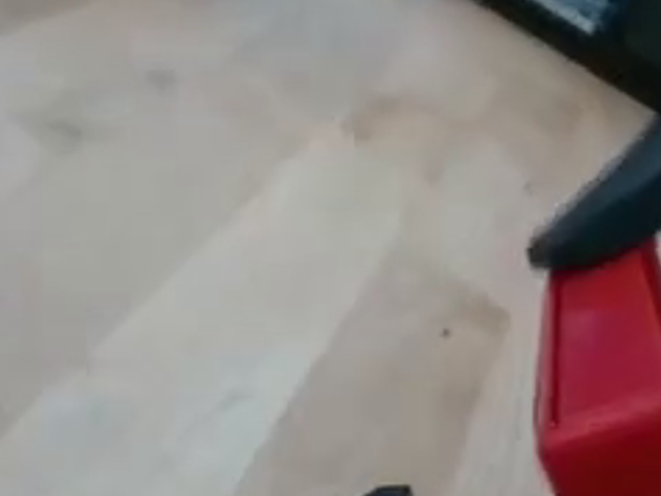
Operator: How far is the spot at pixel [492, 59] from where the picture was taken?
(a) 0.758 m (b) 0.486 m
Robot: b
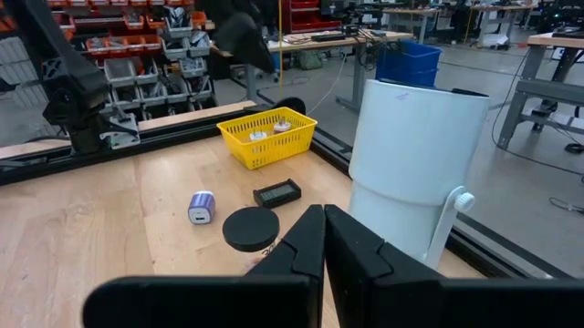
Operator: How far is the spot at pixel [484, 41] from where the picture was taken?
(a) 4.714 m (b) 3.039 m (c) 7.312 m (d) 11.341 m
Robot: a
